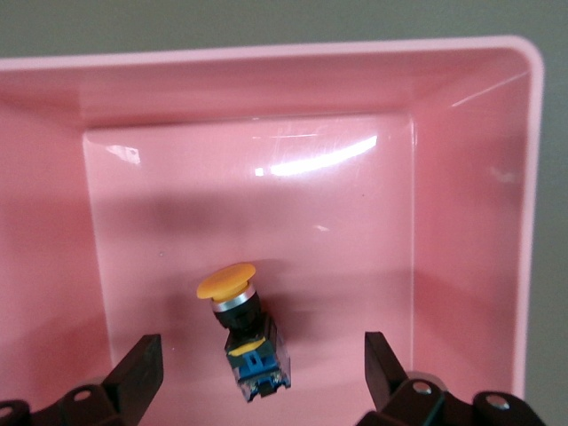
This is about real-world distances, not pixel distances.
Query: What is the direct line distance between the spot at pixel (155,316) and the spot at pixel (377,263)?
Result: Straight line: 16.0 cm.
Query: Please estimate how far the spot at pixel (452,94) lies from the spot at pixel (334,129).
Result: Just about 7.6 cm.
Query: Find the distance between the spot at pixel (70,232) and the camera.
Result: 21.4 cm.
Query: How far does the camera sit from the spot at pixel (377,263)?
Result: 23.6 cm from the camera.
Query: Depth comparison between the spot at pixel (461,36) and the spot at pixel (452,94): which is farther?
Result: It would be the spot at pixel (461,36).
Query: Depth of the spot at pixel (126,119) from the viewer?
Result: Maybe 20.7 cm.
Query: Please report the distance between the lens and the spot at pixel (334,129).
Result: It's 22.3 cm away.
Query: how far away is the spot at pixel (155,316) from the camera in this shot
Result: The depth is 24.2 cm.
